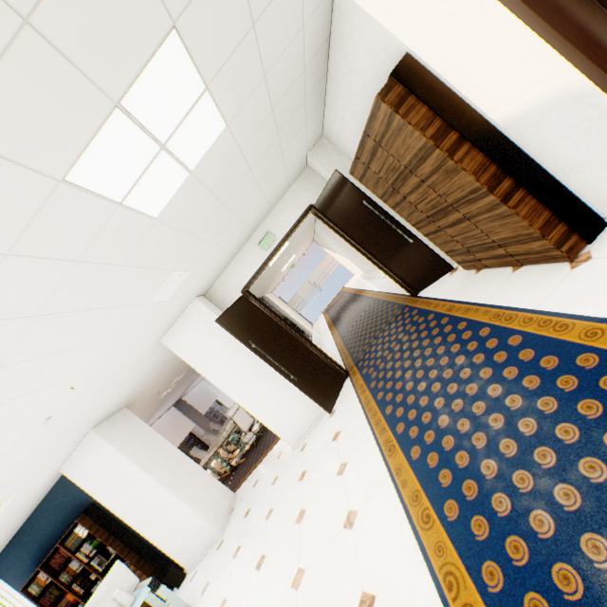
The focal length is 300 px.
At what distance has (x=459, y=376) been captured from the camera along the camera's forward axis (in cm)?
283

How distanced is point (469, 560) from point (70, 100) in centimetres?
305

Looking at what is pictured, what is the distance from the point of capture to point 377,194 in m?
4.29

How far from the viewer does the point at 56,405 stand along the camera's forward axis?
11.4ft

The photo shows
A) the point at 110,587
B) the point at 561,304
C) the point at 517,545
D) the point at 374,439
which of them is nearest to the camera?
the point at 517,545

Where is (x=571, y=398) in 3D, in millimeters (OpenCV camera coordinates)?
(1580, 562, 1790)

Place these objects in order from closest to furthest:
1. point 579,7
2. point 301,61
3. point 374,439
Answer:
point 579,7
point 301,61
point 374,439

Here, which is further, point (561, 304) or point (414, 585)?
point (561, 304)

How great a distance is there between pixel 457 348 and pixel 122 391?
543 cm

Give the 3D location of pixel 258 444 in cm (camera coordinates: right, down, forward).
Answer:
(-119, 372, 801)

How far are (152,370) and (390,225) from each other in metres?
5.34

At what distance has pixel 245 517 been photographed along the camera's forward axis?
200 inches

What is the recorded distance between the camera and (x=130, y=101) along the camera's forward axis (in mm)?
1639

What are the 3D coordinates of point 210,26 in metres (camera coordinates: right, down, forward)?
(-0.53, -1.58, 1.73)

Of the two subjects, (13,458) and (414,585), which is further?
(13,458)

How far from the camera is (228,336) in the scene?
17.1 ft

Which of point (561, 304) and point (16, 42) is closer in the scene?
point (16, 42)

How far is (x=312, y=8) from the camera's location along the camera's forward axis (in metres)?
2.41

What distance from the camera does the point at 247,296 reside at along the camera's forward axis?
553cm

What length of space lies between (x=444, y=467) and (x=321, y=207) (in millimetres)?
4305

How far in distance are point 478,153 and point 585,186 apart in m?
0.85

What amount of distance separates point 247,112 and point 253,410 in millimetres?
4411

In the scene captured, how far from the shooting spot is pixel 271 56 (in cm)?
240
